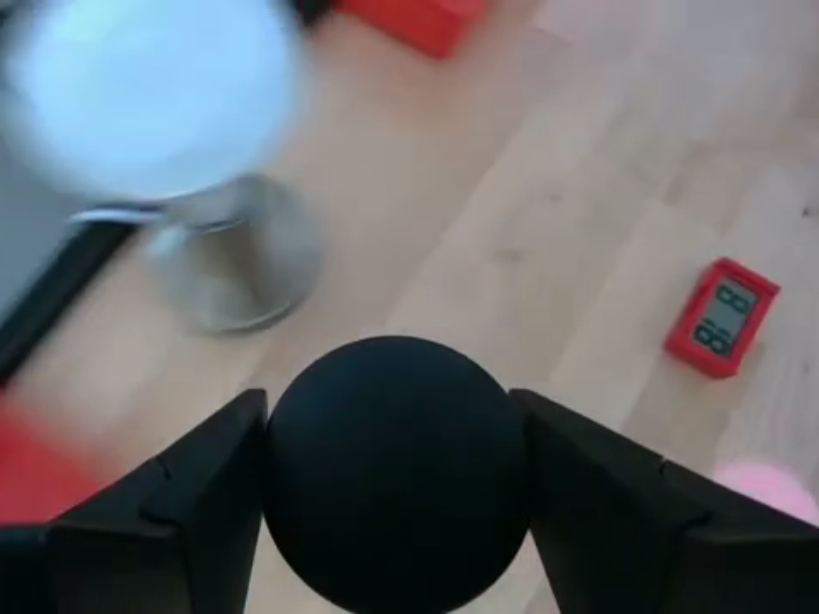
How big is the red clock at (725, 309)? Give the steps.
Physical size ≈ 6.1 cm
Endpoints: (696, 365), (746, 270)
Size in pixels = √((746 − 696)² + (365 − 270)²) = 107 px
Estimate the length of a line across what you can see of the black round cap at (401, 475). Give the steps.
Physical size ≈ 4.3 cm
Endpoints: (265, 475), (528, 475)
Size in pixels = 528 − 265 = 263 px
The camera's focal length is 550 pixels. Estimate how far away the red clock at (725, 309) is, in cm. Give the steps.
Distance from the camera = focal length × physical size / size in pixels = 550 × 6.1 / 107 = 31.4 cm
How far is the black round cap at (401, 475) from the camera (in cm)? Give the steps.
Distance from the camera = focal length × physical size / size in pixels = 550 × 4.3 / 263 = 9.0 cm
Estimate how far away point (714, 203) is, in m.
0.33
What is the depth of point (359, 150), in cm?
35.0
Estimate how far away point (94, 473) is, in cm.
29.5
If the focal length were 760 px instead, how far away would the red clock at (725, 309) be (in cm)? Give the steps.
Distance from the camera = focal length × physical size / size in pixels = 760 × 6.1 / 107 = 43.3 cm
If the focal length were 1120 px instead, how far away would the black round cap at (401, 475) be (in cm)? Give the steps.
Distance from the camera = focal length × physical size / size in pixels = 1120 × 4.3 / 263 = 18.3 cm
